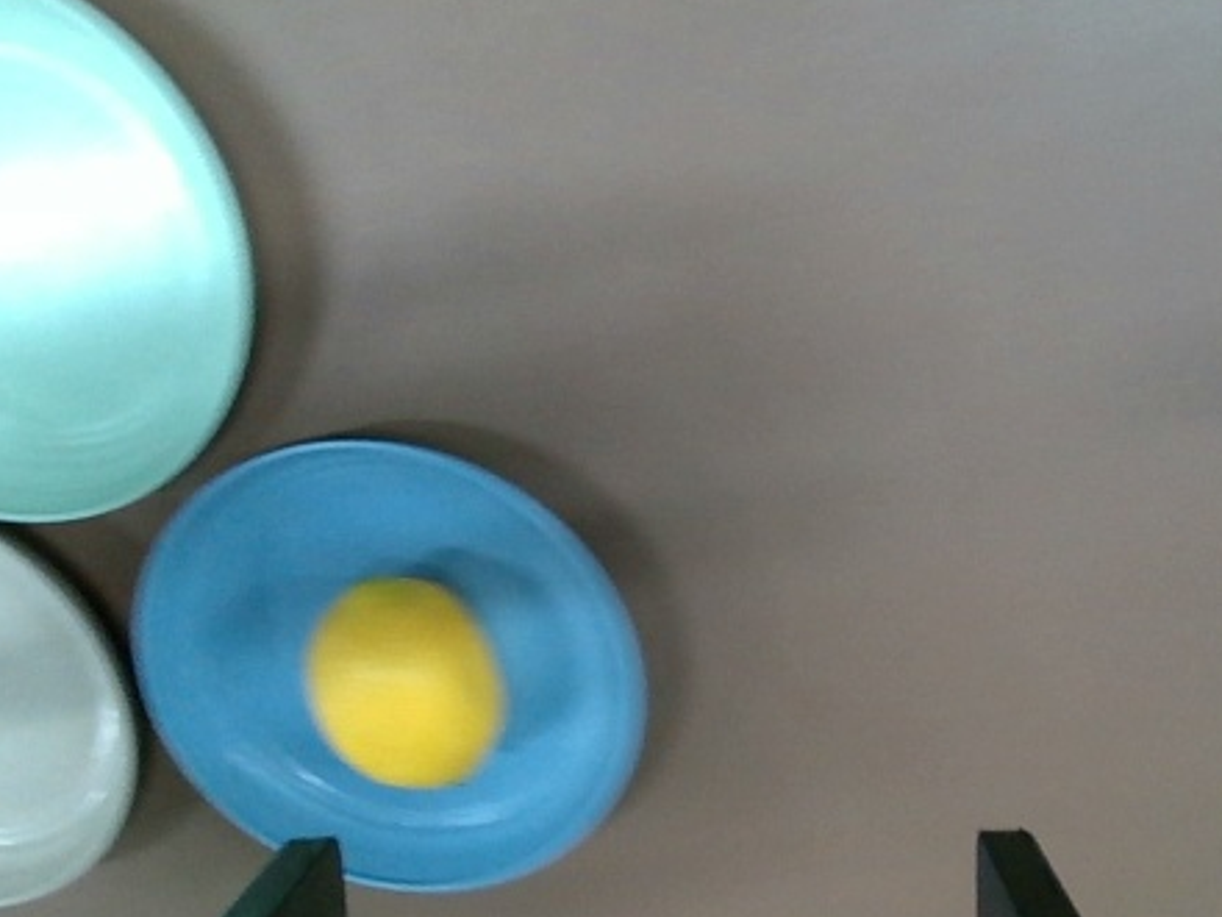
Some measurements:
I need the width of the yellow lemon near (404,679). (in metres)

I'd say 0.066 m.

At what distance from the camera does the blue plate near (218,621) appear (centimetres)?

It's 42.7 cm away.

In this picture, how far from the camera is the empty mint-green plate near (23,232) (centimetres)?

The empty mint-green plate near (23,232) sits about 38.4 cm away.

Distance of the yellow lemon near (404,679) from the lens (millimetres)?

About 373 mm from the camera.

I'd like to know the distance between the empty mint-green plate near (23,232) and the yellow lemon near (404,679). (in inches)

Roughly 8.4 in in a straight line.

